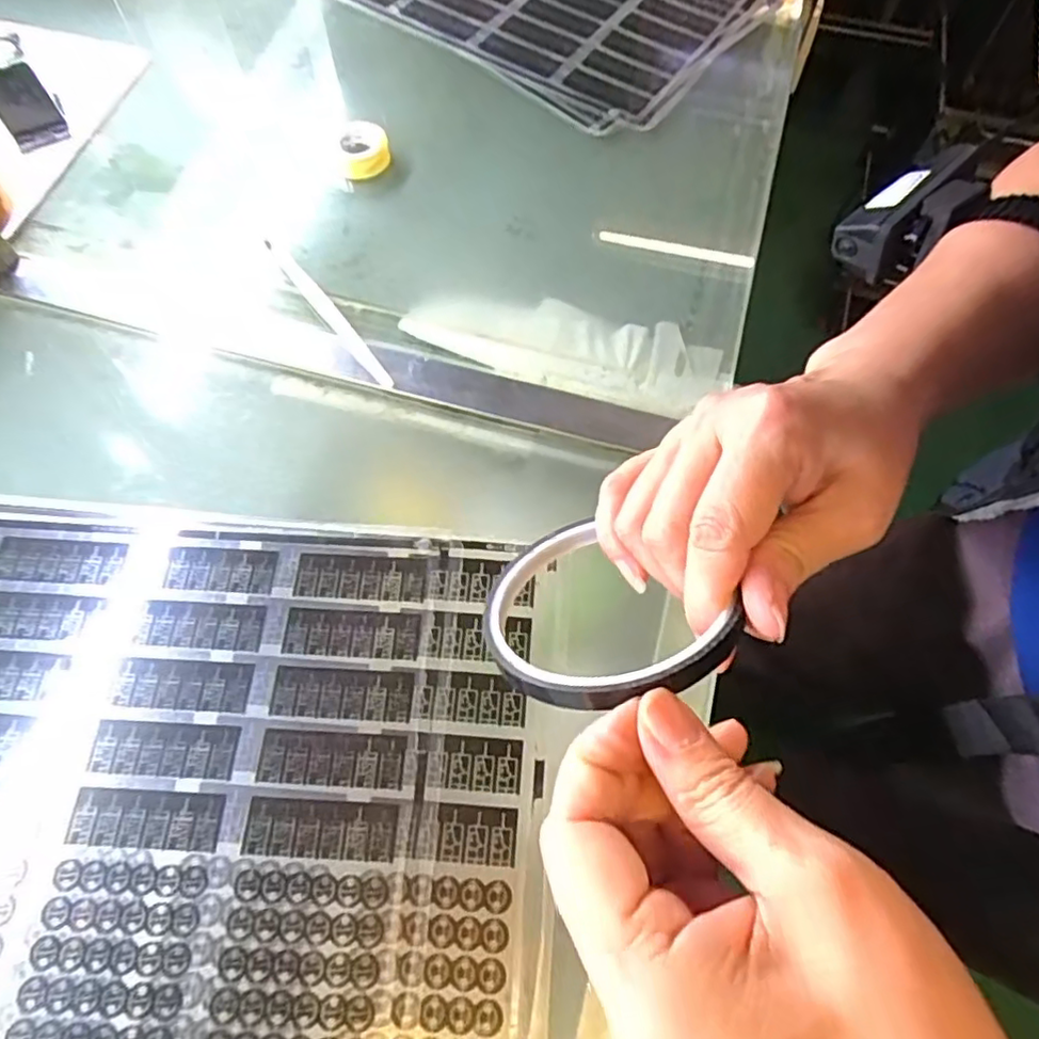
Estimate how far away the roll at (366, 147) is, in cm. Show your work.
Endpoints: (362, 120), (362, 182)
Physical size ~ 4.4 cm
Apparent size = 182 - 120 = 62 px
Focal length ~ 650 px
Depth = focal length * physical size / apparent size = 650 * 4.4 / 62 = 46.1 cm
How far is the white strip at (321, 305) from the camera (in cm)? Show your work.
Endpoints: (266, 239), (391, 388)
Physical size ~ 12.4 cm
Apparent size = sqrt((391 - 266)**2 + (388 - 239)**2) = 194 px
Depth = focal length * physical size / apparent size = 650 * 12.4 / 194 = 41.5 cm
